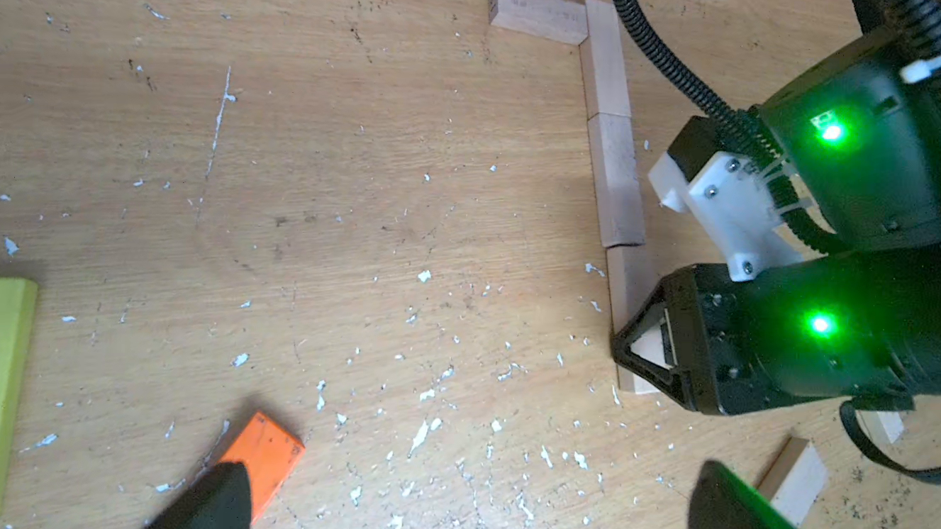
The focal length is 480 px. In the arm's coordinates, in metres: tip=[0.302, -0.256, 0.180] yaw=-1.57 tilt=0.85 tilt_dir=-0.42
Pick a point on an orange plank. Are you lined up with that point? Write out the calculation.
Orange plank: pixel (267, 452)
Where the gripper would land if lowered straight down: (321, 412)
Offset right in the picture ~ -0.025 m
Offset up in the picture ~ -0.014 m
Picture right, in the arm's axes = (cos(yaw), sin(yaw)) = (cos(-1.57), sin(-1.57)) = (0.001, -1.000)
Picture up, in the arm's axes = (-sin(yaw), cos(yaw)) = (1.000, 0.001)
Move = offset right * picture right + offset up * picture up = -0.025 * (0.001, -1.000) + (-0.014) * (1.000, 0.001) = (-0.014, 0.025) m
Target = tip + move = (0.302, -0.256) + (-0.014, 0.025) = (0.288, -0.231) m
Distance to move = sqrt((-0.014)**2 + 0.025**2) = 0.029 m
Lined up (within 0.02 m)? 0.029 >= 0.02, so no
